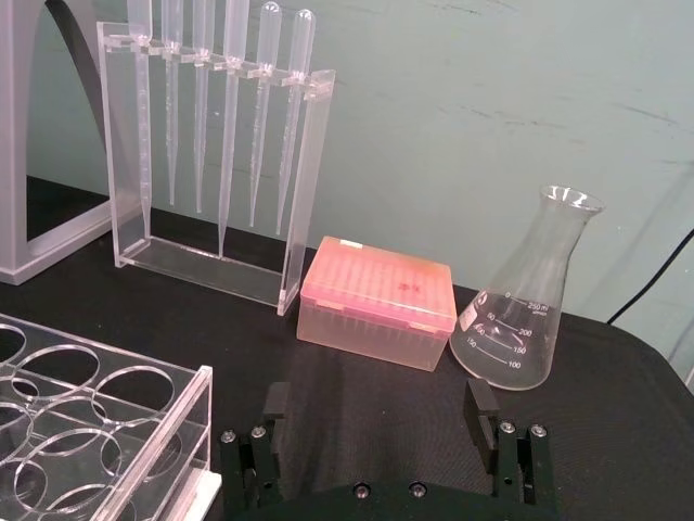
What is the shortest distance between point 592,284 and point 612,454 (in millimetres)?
542

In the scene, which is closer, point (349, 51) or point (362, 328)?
point (362, 328)

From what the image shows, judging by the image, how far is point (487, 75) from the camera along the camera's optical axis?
620 millimetres

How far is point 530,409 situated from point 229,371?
22.5 cm

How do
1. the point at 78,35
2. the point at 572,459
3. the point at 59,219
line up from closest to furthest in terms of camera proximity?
the point at 572,459 < the point at 78,35 < the point at 59,219

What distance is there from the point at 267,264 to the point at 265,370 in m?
0.148

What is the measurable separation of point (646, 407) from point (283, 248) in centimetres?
36.3

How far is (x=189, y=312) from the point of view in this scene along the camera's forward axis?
33.7cm

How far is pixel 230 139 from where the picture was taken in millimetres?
316

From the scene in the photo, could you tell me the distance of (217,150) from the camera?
74.1cm

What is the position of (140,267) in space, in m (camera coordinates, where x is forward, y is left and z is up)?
(0.372, 0.180, -0.005)

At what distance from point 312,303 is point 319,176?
0.453 metres

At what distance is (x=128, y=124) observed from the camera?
1.067 feet

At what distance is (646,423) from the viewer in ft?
1.097

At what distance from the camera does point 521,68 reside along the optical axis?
1.997 ft

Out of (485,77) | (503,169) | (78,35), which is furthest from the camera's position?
(503,169)

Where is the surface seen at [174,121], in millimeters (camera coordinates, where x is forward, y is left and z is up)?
(321, 130, 106)

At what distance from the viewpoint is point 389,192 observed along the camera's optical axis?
0.732 meters

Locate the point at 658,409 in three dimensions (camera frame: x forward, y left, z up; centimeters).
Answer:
(35.1, -25.9, -12.3)

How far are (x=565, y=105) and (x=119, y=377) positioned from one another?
0.662 m

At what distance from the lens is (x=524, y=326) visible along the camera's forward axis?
305 millimetres

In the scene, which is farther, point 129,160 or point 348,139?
point 348,139
